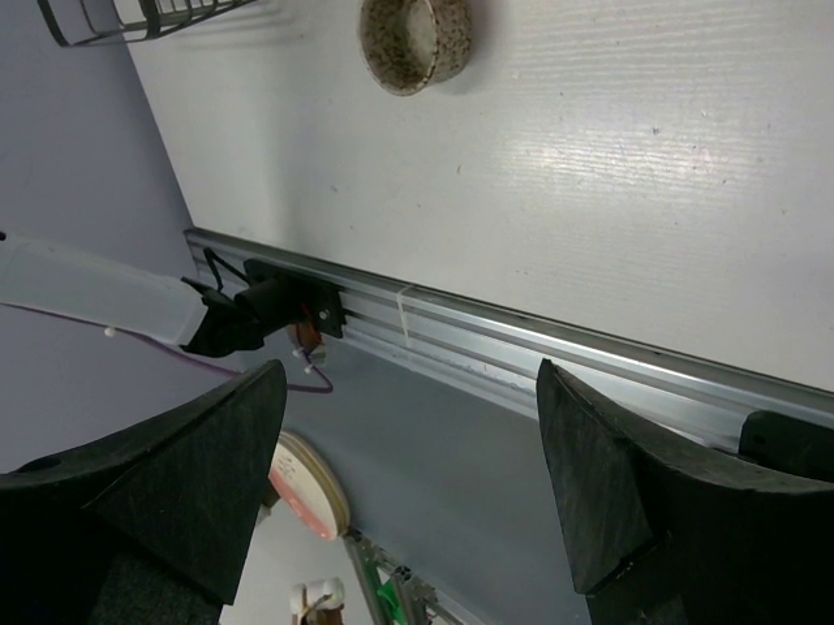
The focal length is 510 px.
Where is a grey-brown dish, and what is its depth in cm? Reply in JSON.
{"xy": [415, 39], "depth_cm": 35.2}
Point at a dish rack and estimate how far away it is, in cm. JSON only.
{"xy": [82, 22], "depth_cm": 66.4}
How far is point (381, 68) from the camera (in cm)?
34.9
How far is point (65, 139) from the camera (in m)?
0.681
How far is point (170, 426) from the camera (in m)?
0.093
